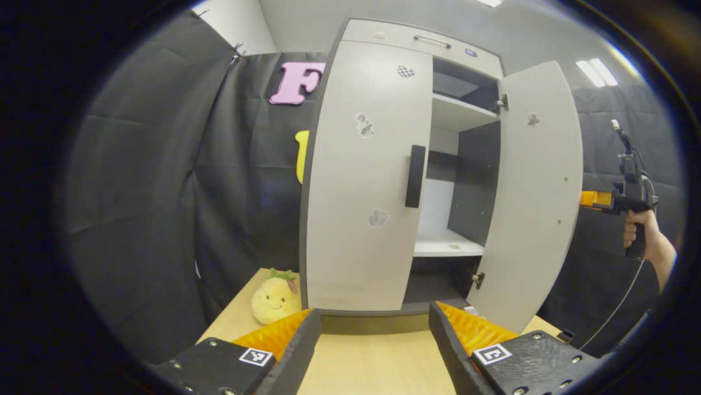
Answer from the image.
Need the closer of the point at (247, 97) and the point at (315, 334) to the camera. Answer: point at (315, 334)
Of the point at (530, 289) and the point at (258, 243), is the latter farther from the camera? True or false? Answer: True
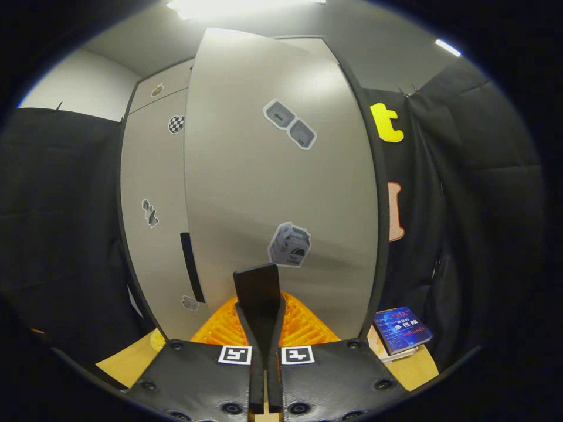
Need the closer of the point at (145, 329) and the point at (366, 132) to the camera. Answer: point at (366, 132)
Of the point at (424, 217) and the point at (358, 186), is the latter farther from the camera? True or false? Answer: False
